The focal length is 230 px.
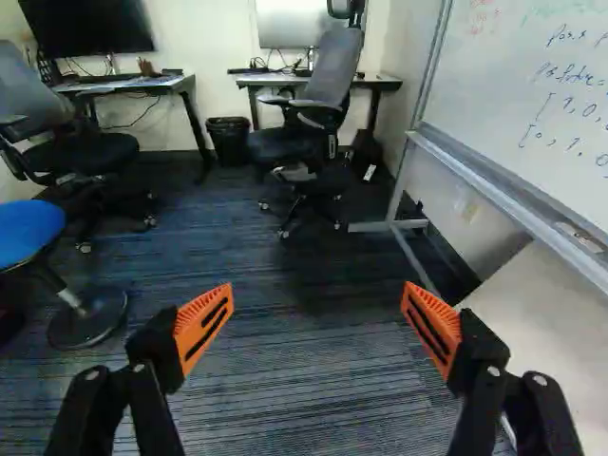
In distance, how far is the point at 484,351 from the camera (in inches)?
4.55

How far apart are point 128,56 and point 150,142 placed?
70.5 centimetres

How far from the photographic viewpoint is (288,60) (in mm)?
1907

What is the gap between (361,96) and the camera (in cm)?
217.4

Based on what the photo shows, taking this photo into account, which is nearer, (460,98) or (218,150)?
(460,98)

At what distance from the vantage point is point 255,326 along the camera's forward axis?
1038 mm

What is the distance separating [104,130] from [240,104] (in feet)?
4.389

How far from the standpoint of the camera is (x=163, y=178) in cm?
205.1

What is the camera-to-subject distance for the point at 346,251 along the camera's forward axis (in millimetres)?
1394

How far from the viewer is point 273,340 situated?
3.248 feet

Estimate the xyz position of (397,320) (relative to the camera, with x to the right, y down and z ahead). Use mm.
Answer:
(399, 394, 1062)

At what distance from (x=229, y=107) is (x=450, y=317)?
8.210 feet

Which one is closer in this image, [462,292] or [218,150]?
[462,292]

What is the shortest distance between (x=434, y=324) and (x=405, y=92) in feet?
6.778

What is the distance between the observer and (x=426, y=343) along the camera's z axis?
14.7cm

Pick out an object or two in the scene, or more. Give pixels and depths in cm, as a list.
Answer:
- black bin (229, 141): 209.1 cm

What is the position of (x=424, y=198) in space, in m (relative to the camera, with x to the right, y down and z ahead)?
(0.763, -0.263, 1.548)

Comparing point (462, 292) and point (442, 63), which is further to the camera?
point (462, 292)
